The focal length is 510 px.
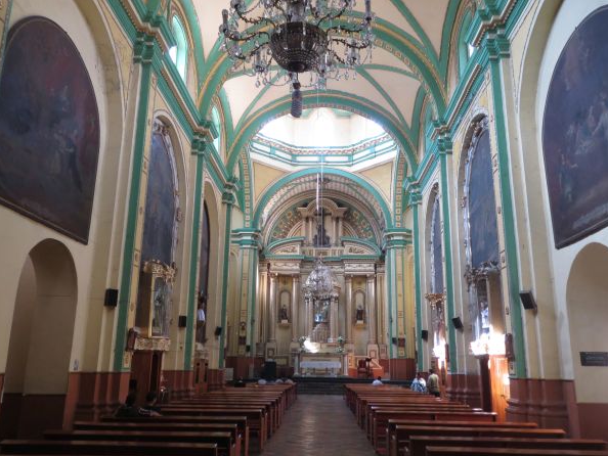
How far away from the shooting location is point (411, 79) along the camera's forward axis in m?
16.5

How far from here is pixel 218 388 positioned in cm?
1591

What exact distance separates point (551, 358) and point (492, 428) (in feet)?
7.70

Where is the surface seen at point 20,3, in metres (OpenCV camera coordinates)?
(-3.57, -2.83, 6.47)

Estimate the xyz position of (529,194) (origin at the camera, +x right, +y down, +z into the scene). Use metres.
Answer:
(3.72, -0.55, 8.44)

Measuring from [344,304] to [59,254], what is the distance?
22.8 m

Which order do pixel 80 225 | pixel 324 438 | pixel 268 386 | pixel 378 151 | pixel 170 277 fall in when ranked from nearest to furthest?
pixel 80 225
pixel 324 438
pixel 170 277
pixel 268 386
pixel 378 151

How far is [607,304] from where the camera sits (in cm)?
745

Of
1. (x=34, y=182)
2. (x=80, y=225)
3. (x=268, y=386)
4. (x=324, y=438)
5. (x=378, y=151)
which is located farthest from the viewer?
(x=378, y=151)

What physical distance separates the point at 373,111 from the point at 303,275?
531 inches

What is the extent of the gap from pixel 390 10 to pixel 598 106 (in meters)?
7.78

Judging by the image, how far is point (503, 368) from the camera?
1005cm

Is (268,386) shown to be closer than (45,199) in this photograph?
No

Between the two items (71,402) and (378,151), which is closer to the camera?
(71,402)

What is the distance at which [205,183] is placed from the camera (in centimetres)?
1584

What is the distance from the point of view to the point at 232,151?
18.2 meters

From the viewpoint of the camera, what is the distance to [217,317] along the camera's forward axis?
54.8 feet

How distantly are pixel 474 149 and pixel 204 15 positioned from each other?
7430mm

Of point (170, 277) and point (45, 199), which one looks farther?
point (170, 277)

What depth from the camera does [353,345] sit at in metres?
28.6

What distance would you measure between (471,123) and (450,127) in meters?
1.78

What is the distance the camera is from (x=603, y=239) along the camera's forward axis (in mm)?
6453

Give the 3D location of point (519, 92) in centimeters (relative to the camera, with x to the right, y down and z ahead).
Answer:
(372, -234, 886)
